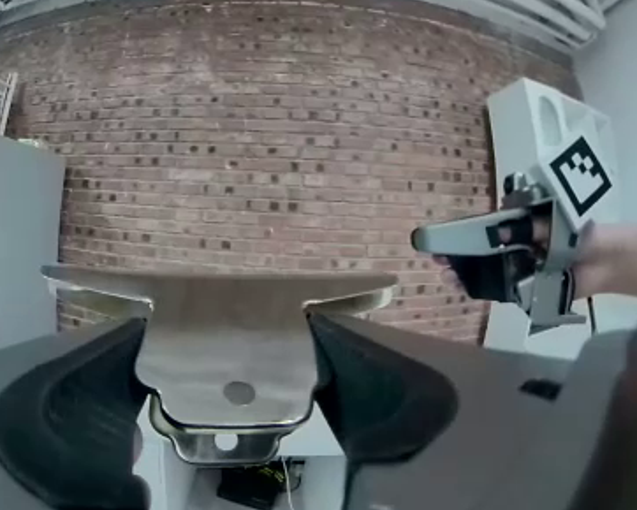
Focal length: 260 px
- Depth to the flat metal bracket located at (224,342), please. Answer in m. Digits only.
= 0.074
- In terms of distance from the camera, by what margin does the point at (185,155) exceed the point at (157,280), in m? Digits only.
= 0.898
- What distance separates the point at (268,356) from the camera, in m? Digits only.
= 0.077
